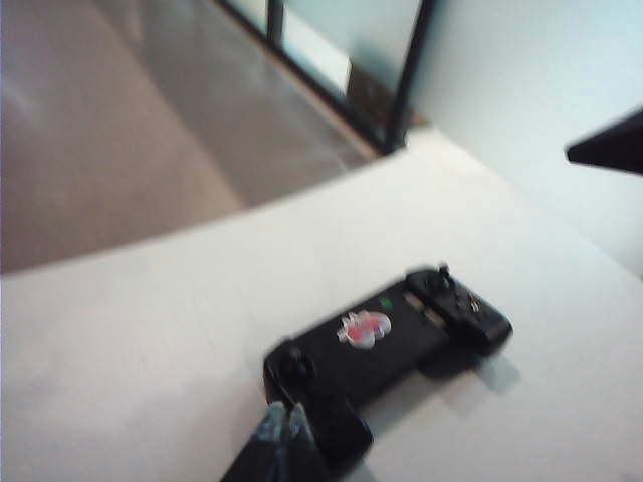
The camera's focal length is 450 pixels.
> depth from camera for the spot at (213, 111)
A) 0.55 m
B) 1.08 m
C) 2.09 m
C) 2.09 m
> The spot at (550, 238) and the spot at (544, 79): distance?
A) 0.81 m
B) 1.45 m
A) 0.81 m
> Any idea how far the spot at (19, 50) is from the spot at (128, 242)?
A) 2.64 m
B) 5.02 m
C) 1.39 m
C) 1.39 m
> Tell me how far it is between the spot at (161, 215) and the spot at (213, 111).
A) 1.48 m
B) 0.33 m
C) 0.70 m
C) 0.70 m
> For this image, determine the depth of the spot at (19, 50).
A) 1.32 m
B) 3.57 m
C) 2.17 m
C) 2.17 m
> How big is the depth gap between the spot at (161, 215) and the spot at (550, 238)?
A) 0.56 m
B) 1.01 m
B) 1.01 m
